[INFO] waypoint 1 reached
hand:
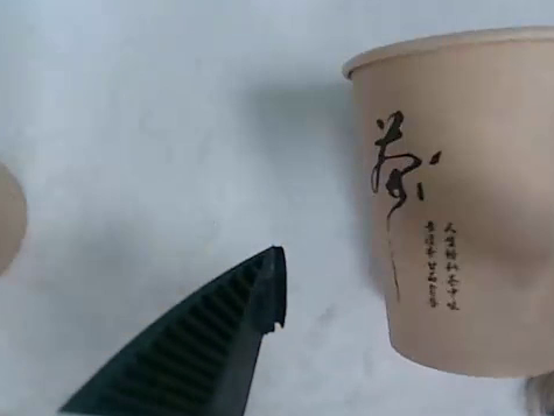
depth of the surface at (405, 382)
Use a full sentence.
In camera coordinates, the surface at (405, 382) has a depth of 18.6 cm.
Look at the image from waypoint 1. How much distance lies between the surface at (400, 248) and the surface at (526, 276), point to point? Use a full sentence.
Between the surface at (400, 248) and the surface at (526, 276), the distance is 3.3 cm.
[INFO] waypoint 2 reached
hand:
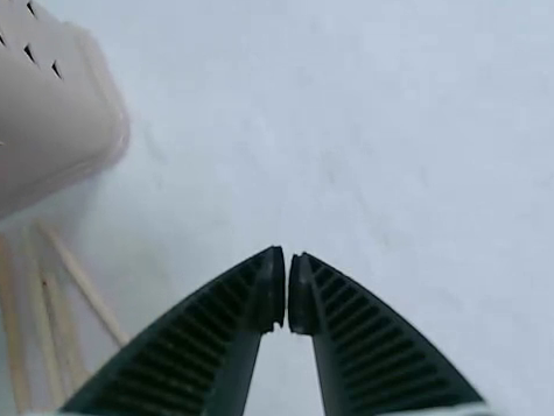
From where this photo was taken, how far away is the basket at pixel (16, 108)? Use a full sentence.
The image puts the basket at pixel (16, 108) at a depth of 17.5 cm.
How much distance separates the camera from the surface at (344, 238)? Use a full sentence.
The estimated depth of the surface at (344, 238) from the camera is 22.1 cm.
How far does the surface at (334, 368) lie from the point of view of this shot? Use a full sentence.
Measured from the camera, the surface at (334, 368) is 9.5 cm away.
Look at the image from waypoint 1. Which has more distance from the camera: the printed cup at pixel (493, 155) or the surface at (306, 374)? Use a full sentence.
Of the surface at (306, 374) and the printed cup at pixel (493, 155), the one sitting further away is the surface at (306, 374).
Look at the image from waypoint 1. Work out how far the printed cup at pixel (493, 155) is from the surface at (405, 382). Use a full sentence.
The 3D distance between the printed cup at pixel (493, 155) and the surface at (405, 382) comes to 9.8 cm.
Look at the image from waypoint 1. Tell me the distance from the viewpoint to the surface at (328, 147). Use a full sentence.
The estimated depth of the surface at (328, 147) from the camera is 19.2 cm.
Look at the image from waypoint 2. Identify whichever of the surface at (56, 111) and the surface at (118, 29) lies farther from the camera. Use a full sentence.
Of the pair the surface at (56, 111) and the surface at (118, 29), the one farther out is the surface at (118, 29).
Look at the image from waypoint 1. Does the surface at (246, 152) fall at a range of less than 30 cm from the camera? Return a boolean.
True
